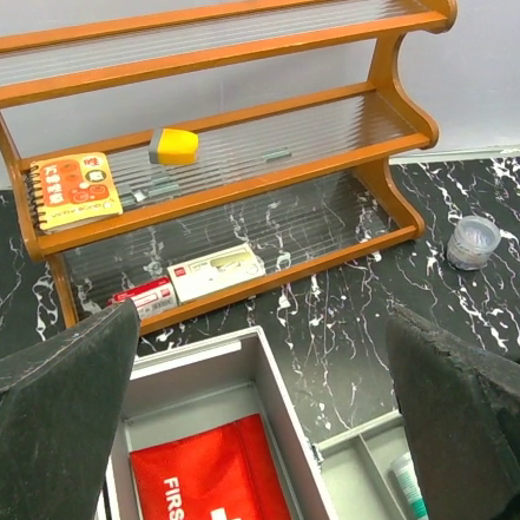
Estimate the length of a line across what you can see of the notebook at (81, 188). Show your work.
Physical span ≈ 7.9 cm
Endpoints: (34, 199), (112, 182)
Apparent span = √((112 - 34)² + (199 - 182)²) = 80 px
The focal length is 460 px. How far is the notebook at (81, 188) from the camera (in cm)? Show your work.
Distance from the camera = focal length · physical span / apparent span = 460 · 7.9 / 80 = 45.4 cm
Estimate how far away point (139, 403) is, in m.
0.469
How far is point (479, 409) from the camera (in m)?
0.083
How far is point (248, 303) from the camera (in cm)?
59.8
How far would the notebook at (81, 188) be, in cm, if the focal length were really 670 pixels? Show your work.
Distance from the camera = focal length · physical span / apparent span = 670 · 7.9 / 80 = 66.2 cm
